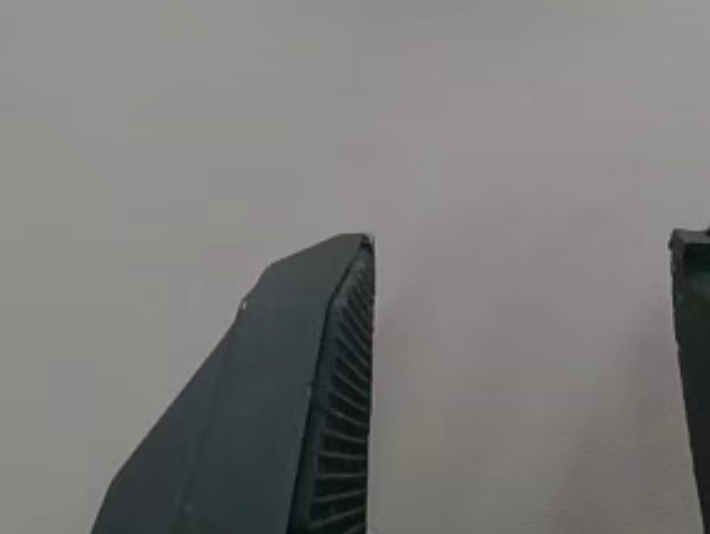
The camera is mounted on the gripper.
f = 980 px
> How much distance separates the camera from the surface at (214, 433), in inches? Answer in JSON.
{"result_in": 2.7}
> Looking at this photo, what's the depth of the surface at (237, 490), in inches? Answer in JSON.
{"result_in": 2.5}
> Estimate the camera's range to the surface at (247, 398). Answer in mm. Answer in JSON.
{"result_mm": 71}
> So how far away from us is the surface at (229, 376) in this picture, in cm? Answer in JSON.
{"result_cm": 7.3}
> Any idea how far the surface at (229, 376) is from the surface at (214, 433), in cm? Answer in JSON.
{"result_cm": 0.5}
